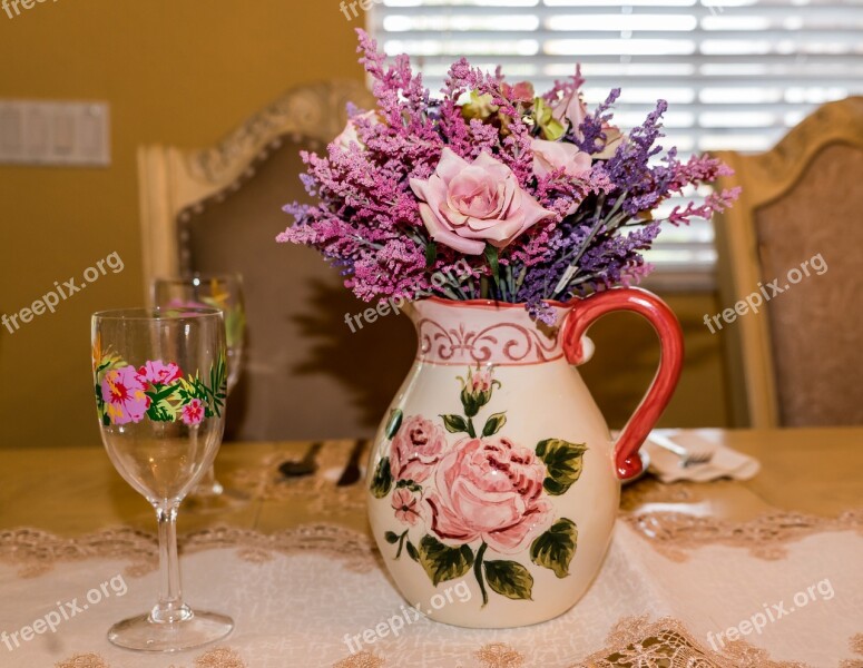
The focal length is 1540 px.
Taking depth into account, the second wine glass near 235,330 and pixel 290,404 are 364 millimetres apart.
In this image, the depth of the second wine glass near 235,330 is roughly 1251 millimetres.
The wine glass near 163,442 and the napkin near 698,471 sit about 504 millimetres from each other.
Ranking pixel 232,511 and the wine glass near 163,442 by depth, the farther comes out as pixel 232,511.
